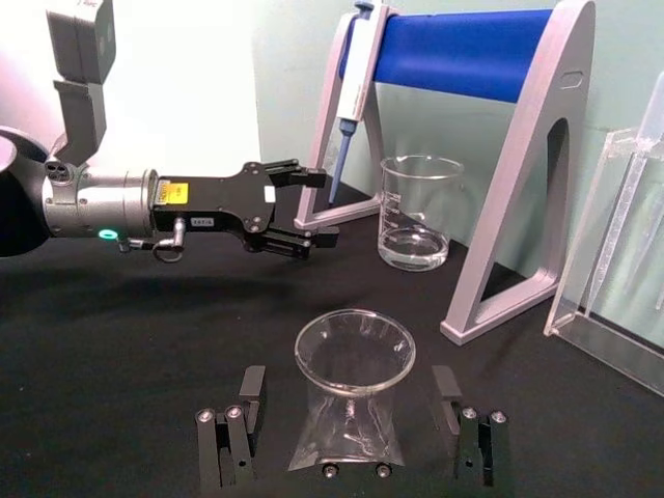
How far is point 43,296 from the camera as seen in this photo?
1.442ft

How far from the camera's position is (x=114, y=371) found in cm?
34.1

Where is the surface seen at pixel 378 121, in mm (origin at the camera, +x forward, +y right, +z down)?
(567, 68, -177)

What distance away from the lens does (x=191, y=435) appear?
0.287m

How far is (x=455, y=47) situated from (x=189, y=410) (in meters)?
0.382

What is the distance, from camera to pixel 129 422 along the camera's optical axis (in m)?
0.296

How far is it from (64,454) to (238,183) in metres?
0.233

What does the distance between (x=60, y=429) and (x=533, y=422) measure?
343 mm

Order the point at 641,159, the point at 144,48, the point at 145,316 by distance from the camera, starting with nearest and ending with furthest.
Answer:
the point at 641,159
the point at 145,316
the point at 144,48

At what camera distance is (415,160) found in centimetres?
51.1

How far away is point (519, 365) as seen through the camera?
348 mm

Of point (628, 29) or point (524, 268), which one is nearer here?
point (628, 29)

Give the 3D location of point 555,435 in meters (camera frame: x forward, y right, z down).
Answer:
(0.287, 0.160, 0.132)

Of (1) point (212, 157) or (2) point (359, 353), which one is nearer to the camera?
(2) point (359, 353)

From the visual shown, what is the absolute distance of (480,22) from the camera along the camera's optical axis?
34.7 centimetres

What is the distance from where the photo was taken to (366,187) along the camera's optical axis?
0.717 meters

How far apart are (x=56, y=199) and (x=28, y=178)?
2.5 centimetres

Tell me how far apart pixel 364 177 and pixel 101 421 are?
536mm

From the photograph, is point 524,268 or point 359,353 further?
point 524,268

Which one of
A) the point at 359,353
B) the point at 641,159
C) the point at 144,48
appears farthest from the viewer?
the point at 144,48

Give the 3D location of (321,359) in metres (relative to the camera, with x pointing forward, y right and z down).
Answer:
(0.175, -0.004, 0.047)

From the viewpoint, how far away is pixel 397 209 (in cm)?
45.9

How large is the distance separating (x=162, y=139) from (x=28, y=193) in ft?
2.443
